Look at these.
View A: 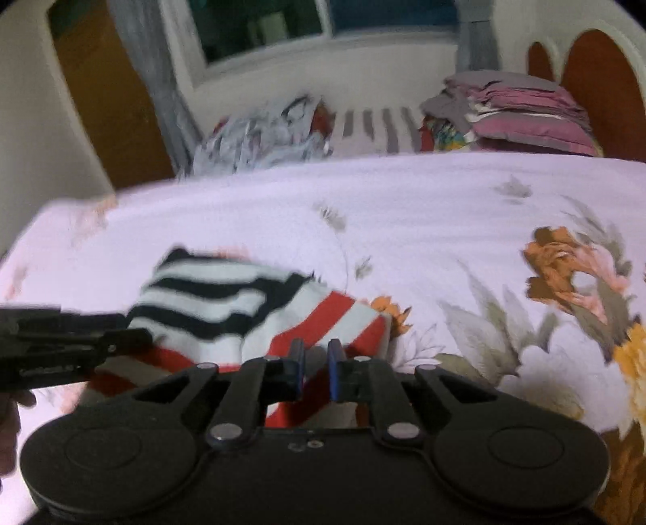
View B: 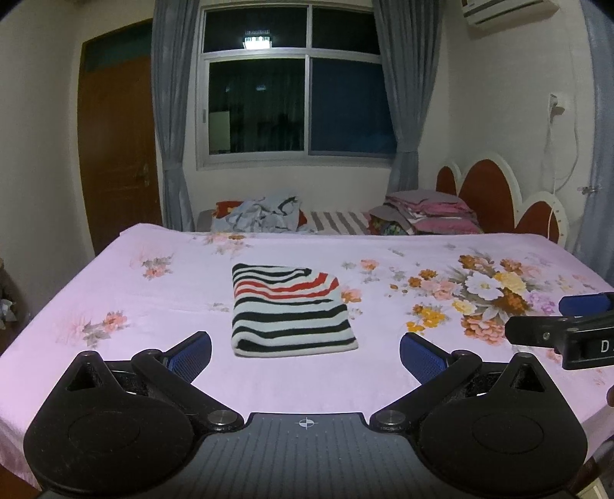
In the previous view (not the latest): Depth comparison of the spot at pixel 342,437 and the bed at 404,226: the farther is the bed at 404,226.
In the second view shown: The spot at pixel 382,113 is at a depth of 212.7cm.
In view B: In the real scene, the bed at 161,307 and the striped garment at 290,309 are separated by 29.2cm, point to point.
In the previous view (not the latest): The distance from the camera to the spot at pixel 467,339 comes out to 20.0cm.
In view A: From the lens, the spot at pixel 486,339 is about 19.5cm away.
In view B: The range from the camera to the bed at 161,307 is 56.9cm.
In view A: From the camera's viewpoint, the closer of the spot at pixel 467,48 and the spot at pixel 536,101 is the spot at pixel 536,101.
